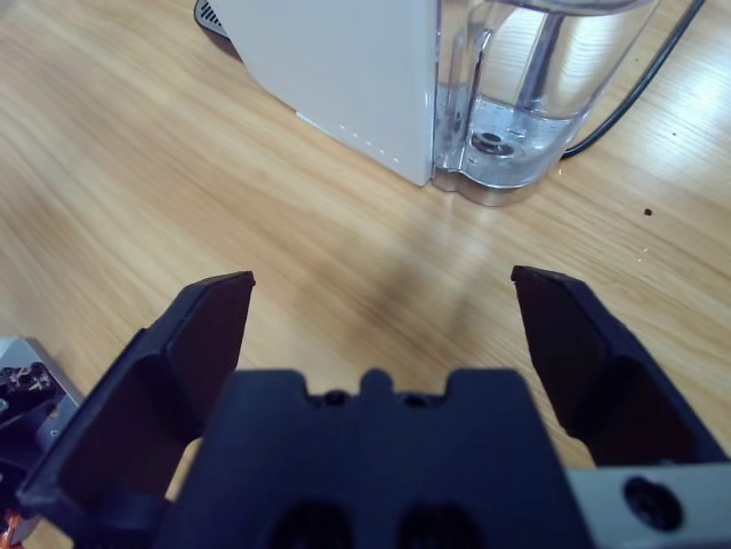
- distance from camera to the spot at pixel <600, 267>? I need it in m.
- The distance between the lens and the spot at pixel <600, 267> is 0.22 meters.
- The spot at pixel <162, 198> from the spot at pixel <561, 243>, distance? I need it in m.
- The spot at pixel <162, 198> and the spot at pixel <561, 243> sit about 0.30 meters from each other.
- How far does the spot at pixel <162, 198> lie from the point of view of this shot? I need it in m.
- In camera coordinates, the spot at pixel <162, 198> has a depth of 0.27 meters.
- Roughly how far is the spot at pixel <178, 93> from the spot at pixel <481, 148> in the actual scene? I need it in m.
- The direct distance between the spot at pixel <178, 93> and the spot at pixel <481, 148> works out to 0.27 meters.
- In this image, which is closer: the spot at pixel <3, 389> or the spot at pixel <178, 93>?
- From the camera's viewpoint, the closer of the spot at pixel <3, 389> and the spot at pixel <178, 93> is the spot at pixel <3, 389>.
- checking depth order, the spot at pixel <386, 151> or the spot at pixel <481, 148> nearer the camera?
- Between the spot at pixel <481, 148> and the spot at pixel <386, 151>, the nearer to the camera turns out to be the spot at pixel <481, 148>.
- Tell me how far into the scene the spot at pixel <561, 243> sits, measured from the camera. I need it in m.
- From the lens, the spot at pixel <561, 243> is about 0.22 meters away.
- Taking depth into account, what's the distance between the spot at pixel <3, 389> and the spot at pixel <386, 151>? I need it in m.
- A string stretched from the spot at pixel <3, 389> to the spot at pixel <386, 151> would measure 0.30 meters.
